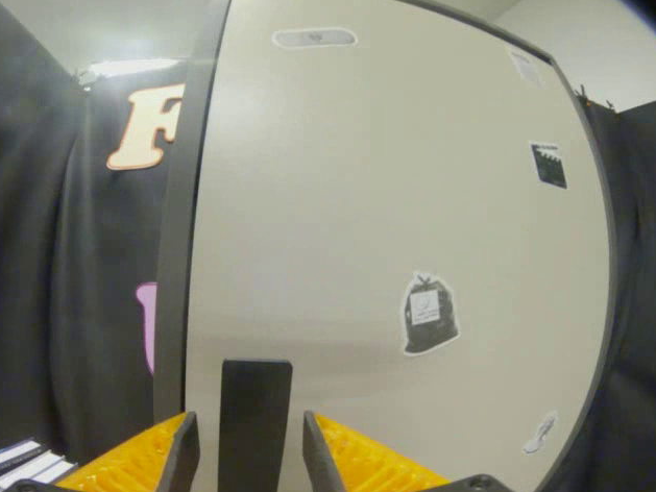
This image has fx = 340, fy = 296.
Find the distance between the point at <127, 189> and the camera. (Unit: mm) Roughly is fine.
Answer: 650
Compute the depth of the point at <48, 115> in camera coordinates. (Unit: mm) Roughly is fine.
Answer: 579
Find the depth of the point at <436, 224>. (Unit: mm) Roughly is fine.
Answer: 184
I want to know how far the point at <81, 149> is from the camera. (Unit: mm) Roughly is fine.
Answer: 657
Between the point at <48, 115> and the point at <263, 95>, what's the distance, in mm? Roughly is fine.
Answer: 806
